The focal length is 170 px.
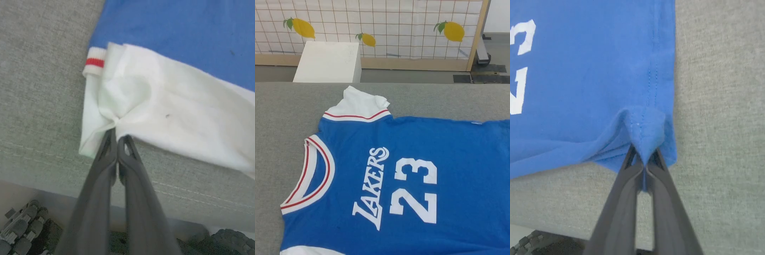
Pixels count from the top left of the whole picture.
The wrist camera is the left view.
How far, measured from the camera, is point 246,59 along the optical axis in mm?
160

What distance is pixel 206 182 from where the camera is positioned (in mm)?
164

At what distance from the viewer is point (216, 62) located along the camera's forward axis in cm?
14.9

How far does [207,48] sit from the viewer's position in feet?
0.48

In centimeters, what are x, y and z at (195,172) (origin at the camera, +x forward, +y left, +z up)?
(15.8, -5.9, -3.9)

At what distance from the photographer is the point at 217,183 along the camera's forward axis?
0.17 m

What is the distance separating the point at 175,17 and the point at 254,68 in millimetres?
87

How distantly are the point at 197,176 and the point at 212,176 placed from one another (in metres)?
0.02

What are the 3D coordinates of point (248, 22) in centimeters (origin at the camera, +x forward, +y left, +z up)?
(16.1, -11.1, 9.6)

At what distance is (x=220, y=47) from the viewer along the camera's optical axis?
0.494 ft

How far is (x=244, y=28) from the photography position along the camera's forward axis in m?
0.16

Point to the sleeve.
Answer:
(169, 106)
